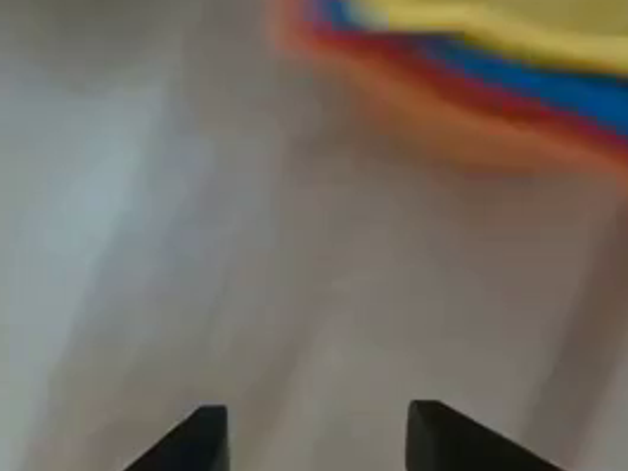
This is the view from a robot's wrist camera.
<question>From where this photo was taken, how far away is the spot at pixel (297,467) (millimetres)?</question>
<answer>154</answer>
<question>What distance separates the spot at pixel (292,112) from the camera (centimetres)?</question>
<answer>16.0</answer>
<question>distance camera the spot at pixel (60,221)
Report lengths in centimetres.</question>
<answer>15.9</answer>
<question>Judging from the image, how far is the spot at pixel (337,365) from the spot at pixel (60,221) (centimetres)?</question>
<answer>6.6</answer>
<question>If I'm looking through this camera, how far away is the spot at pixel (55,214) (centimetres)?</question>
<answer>15.9</answer>
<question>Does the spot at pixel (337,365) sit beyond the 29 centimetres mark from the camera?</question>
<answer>nope</answer>
